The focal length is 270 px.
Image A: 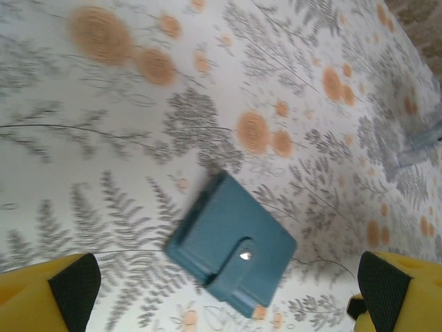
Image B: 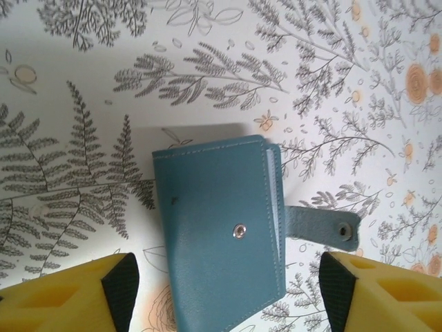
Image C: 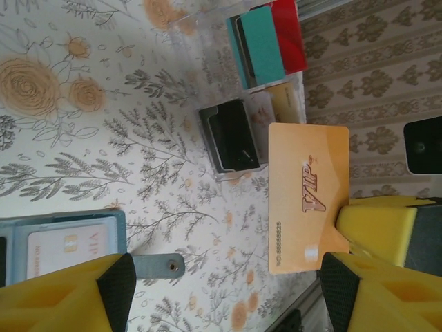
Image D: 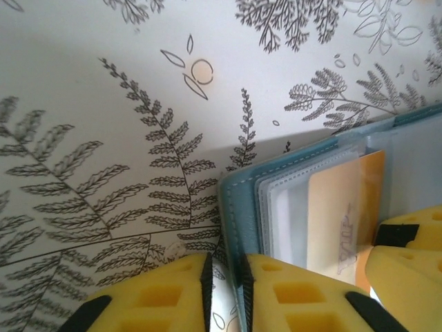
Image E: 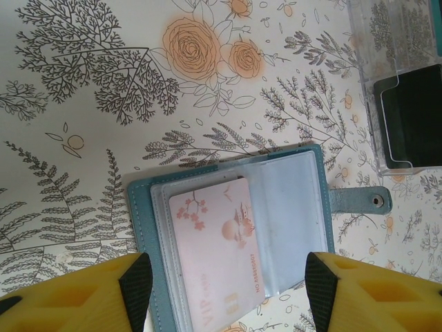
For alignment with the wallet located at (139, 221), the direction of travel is left.
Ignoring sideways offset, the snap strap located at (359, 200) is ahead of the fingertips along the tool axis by 4.3 in.
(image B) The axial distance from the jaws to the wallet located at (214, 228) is 1.7 in.
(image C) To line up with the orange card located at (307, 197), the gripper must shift right.
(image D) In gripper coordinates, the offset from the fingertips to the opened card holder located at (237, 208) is 0.1 in to the right, 0.8 in up and 0.2 in forward.
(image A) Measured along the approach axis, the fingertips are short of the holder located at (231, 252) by 3.5 in.
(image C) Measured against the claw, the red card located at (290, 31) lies right.
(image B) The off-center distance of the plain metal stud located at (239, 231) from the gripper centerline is 0.3 in to the right.
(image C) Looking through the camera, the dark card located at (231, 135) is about 13.0 in away.
